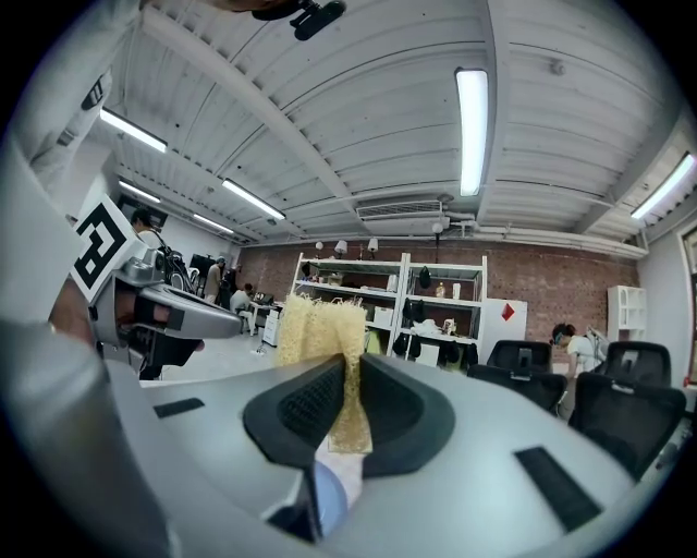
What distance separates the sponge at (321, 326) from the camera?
11cm.
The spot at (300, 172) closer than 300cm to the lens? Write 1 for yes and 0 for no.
1
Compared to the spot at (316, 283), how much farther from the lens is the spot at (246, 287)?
87cm.
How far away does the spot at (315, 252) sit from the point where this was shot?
378cm.
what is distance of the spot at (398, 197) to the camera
223cm.
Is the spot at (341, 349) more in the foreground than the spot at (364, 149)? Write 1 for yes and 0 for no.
1
